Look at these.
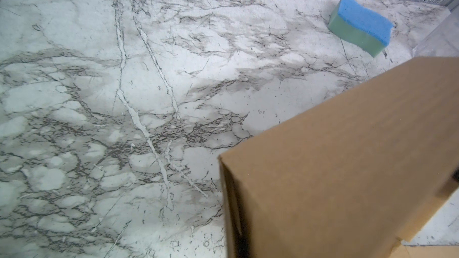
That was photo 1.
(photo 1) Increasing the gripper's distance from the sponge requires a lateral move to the left.
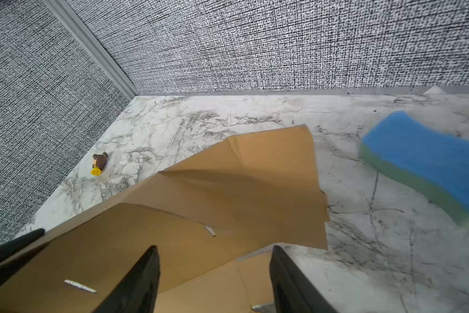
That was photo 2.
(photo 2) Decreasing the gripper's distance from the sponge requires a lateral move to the right.
